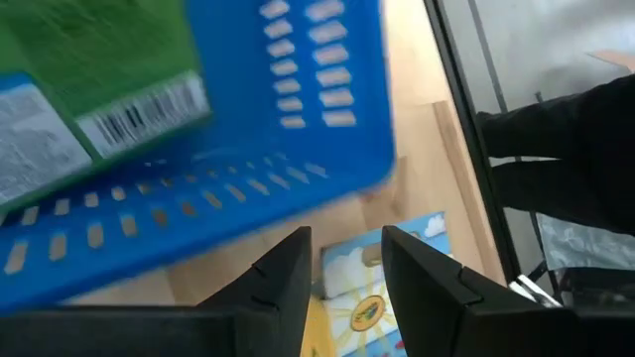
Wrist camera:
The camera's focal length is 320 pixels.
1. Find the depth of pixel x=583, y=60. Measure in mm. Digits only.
2276
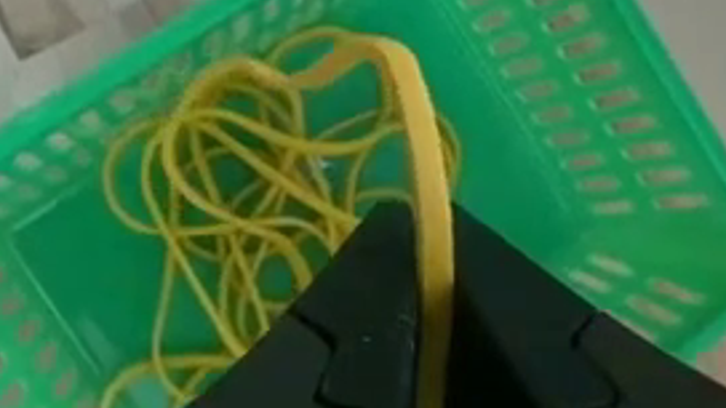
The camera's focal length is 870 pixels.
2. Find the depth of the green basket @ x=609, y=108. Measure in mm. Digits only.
198
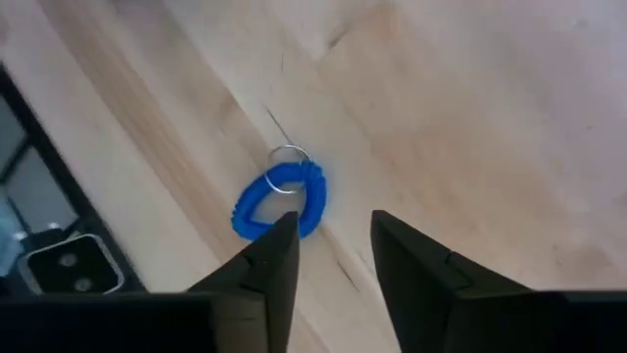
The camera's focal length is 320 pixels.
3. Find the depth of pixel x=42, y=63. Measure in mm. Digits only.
240
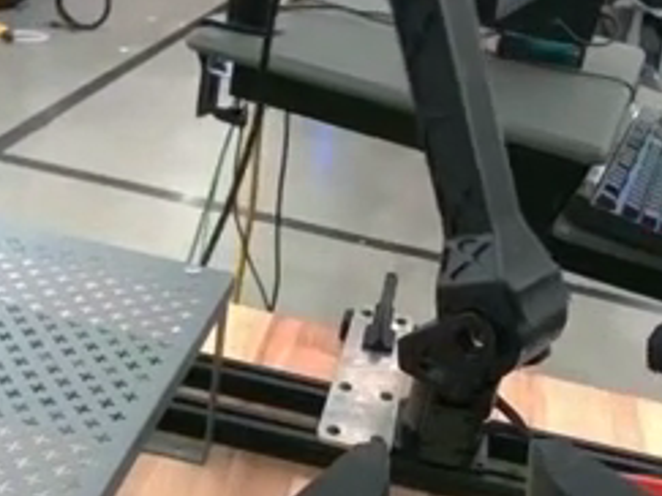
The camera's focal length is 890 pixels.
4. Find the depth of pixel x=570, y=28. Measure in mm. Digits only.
1113
